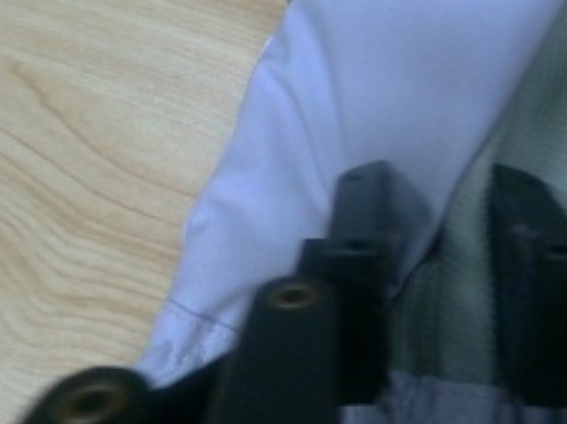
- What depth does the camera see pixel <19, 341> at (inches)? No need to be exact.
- 5 in
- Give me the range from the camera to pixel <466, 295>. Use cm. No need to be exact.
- 9 cm
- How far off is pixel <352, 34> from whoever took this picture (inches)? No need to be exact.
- 4 in
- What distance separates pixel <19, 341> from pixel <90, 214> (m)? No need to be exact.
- 0.03 m
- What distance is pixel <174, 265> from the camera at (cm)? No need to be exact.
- 14 cm
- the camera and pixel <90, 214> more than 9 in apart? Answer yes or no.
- no
